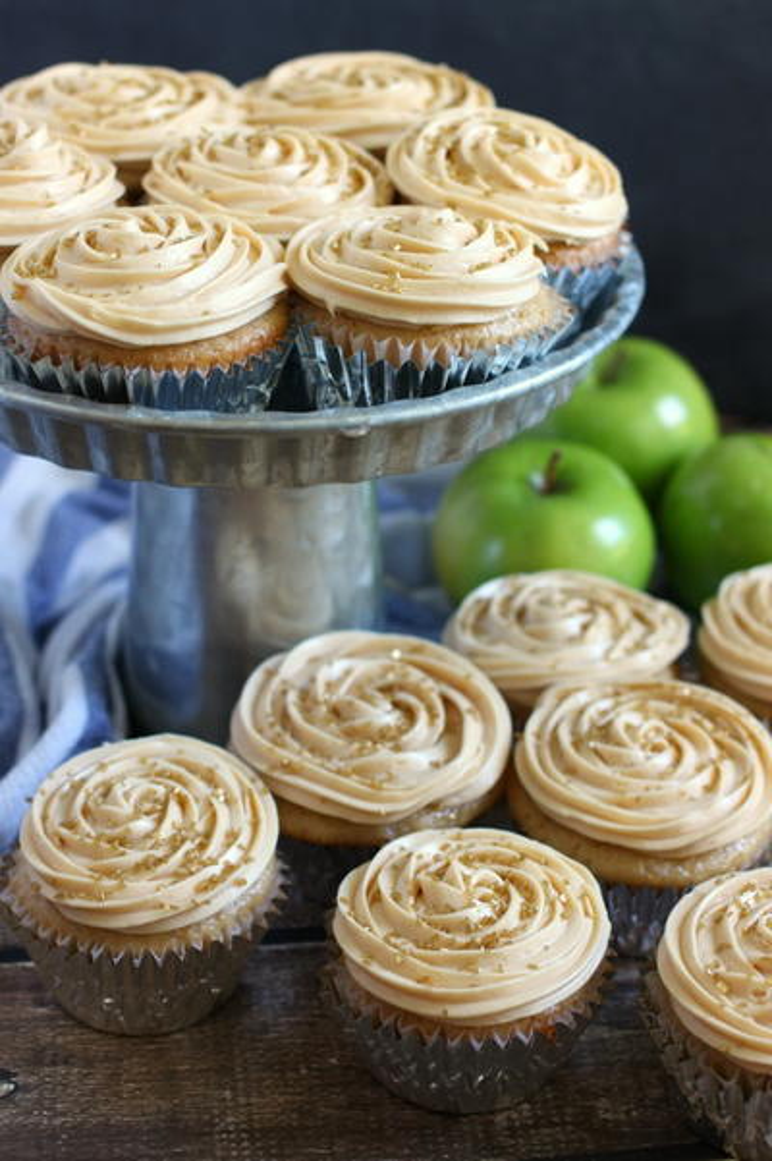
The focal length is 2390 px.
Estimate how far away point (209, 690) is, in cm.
72.9
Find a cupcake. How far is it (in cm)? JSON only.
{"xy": [466, 964], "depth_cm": 58.6}
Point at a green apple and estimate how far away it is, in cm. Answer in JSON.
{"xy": [541, 516], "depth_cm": 77.9}
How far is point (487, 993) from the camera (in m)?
0.58
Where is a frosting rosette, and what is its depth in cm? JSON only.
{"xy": [371, 727], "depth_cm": 66.1}
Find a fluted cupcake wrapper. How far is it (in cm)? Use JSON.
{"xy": [460, 1053], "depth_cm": 58.7}
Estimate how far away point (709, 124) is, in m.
0.98
